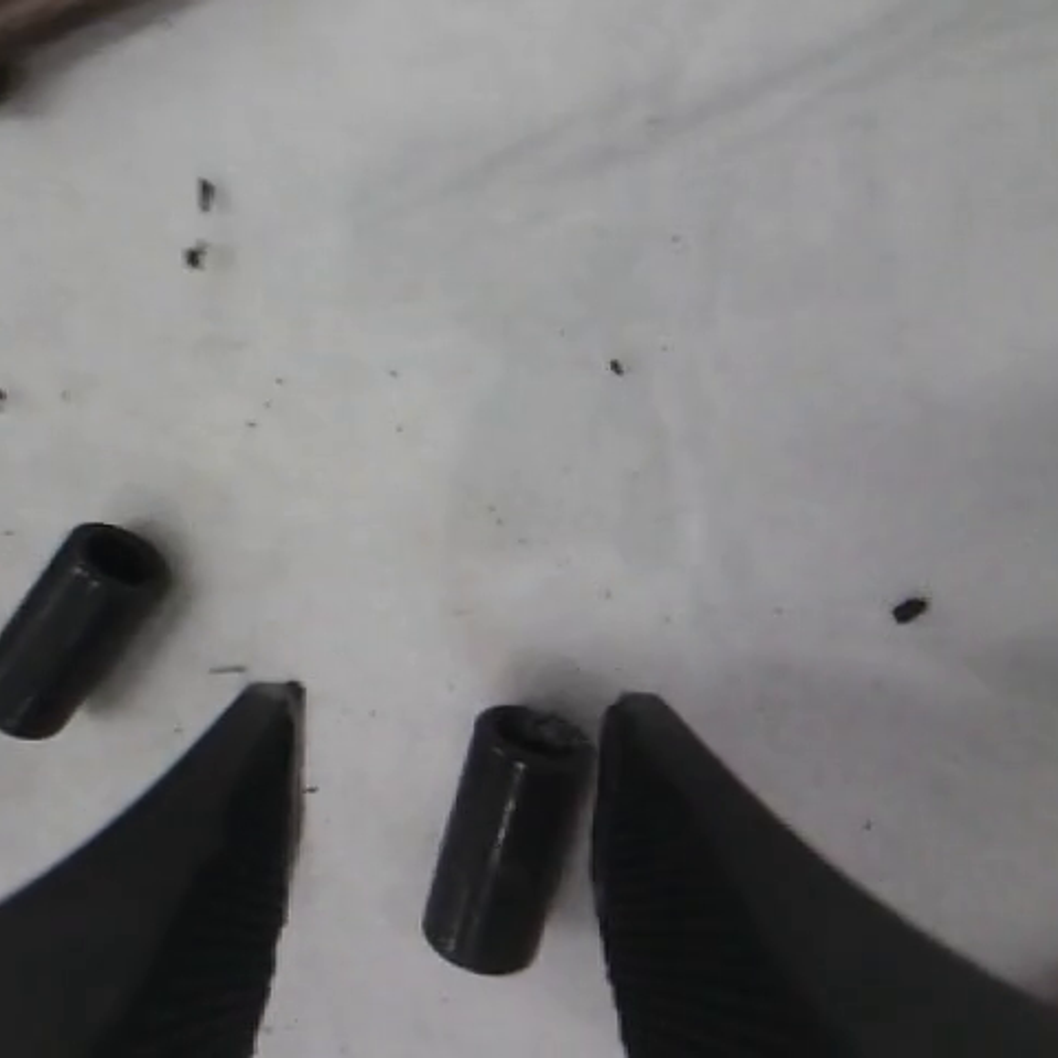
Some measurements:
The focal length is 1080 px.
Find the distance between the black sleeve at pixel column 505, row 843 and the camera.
Looks like 153 mm.
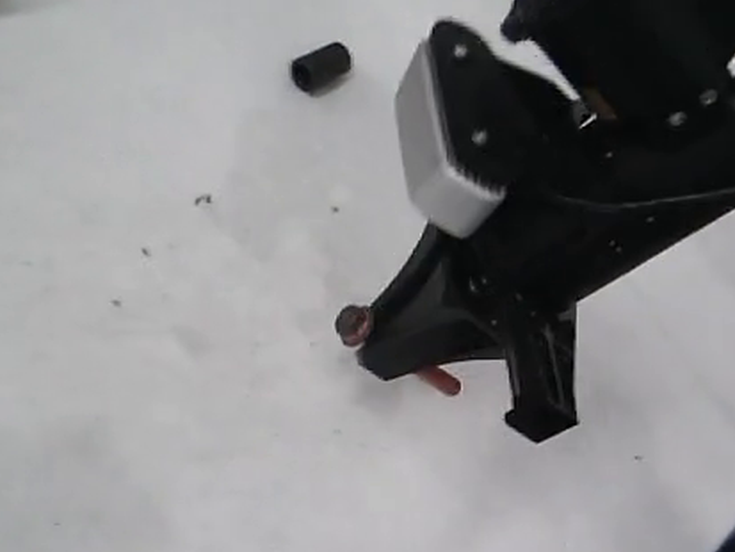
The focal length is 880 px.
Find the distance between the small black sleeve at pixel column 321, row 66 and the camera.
Looks like 485 mm.
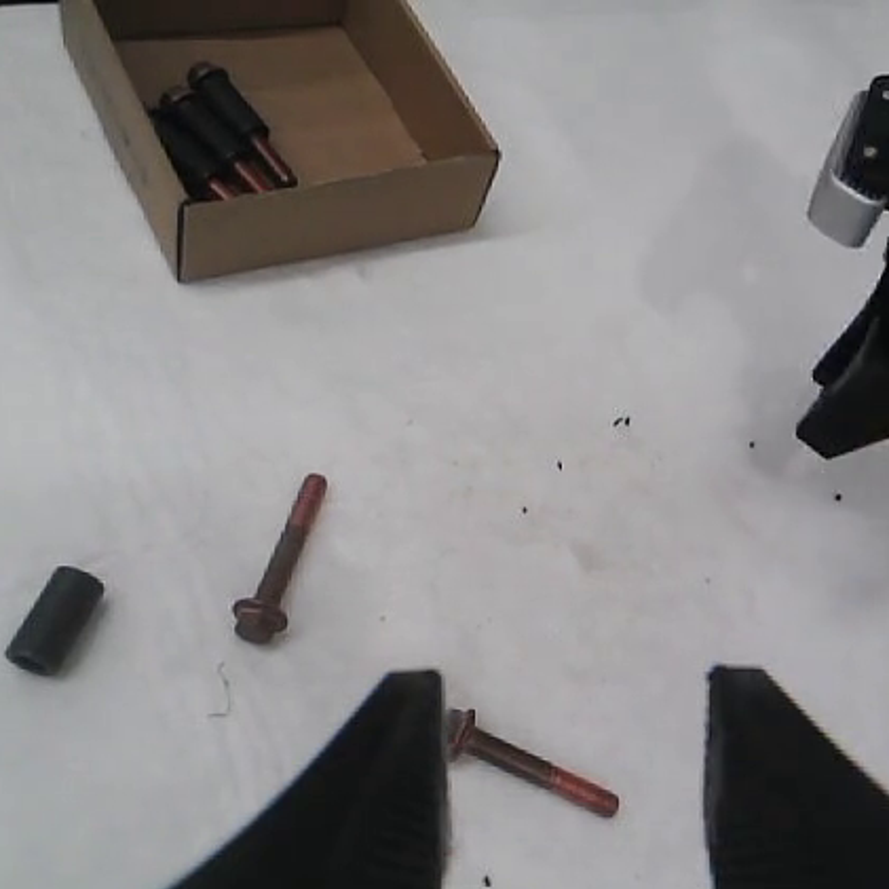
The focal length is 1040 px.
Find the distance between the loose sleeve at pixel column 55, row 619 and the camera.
Looks like 353 mm.
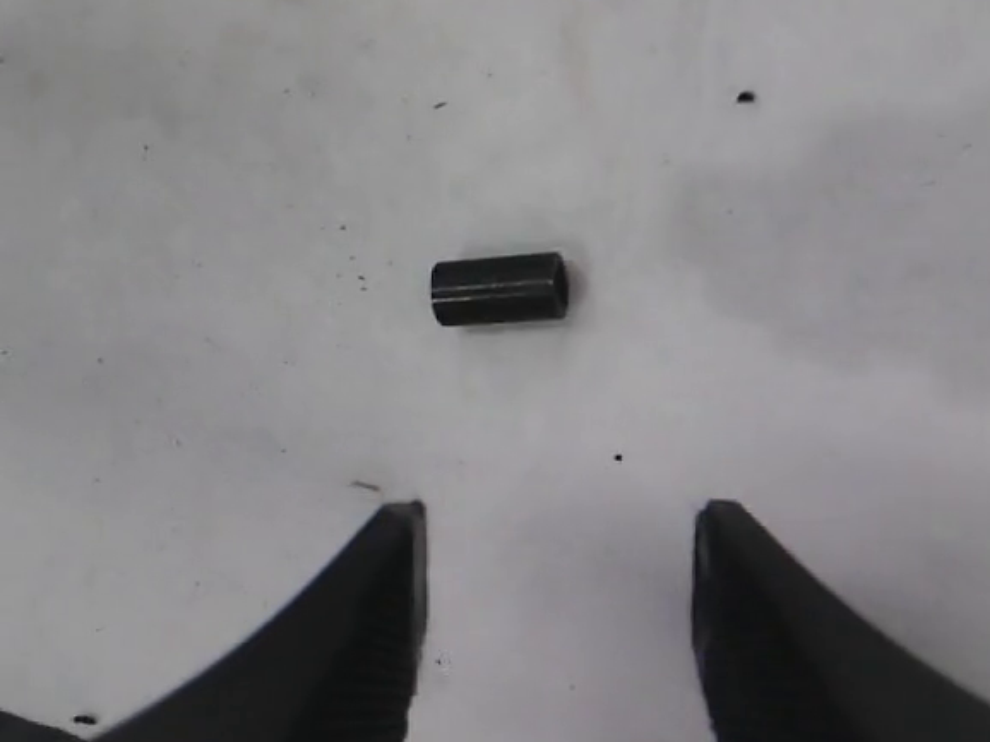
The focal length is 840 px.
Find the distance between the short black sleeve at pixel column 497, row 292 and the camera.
Looks like 224 mm.
